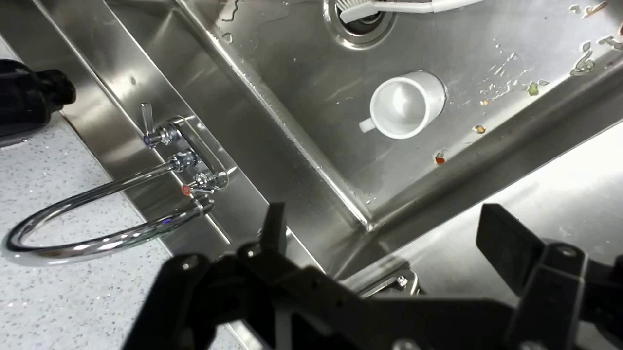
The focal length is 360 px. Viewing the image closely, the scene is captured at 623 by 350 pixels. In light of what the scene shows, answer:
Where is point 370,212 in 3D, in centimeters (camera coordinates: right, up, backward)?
(10.7, -7.0, -67.8)

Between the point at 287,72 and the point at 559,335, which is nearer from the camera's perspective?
the point at 559,335

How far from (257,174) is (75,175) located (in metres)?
0.289

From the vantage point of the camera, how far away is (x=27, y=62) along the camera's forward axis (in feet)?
2.076

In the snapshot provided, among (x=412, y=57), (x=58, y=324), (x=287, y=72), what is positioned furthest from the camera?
(x=287, y=72)

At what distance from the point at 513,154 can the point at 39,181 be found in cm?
68.9

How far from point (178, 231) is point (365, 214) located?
0.338 metres

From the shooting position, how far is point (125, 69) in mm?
647

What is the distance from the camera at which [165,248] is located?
58.4 centimetres

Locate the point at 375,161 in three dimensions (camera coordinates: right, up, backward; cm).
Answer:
(11.1, 2.7, -64.6)

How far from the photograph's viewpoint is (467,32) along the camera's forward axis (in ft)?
1.663

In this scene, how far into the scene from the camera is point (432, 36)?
0.531m

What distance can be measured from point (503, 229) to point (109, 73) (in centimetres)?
73.4

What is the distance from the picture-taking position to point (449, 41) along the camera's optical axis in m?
0.522

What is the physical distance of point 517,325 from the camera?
0.245 ft

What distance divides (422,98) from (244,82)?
1.232 feet

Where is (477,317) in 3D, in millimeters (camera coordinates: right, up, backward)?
(40, -35, -89)

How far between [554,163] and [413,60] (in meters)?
0.275

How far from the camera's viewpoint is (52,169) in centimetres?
55.9

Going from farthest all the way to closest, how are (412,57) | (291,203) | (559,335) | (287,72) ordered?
1. (287,72)
2. (291,203)
3. (412,57)
4. (559,335)

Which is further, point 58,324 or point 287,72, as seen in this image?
point 287,72

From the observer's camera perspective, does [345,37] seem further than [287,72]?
No

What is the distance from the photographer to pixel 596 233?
35.8cm
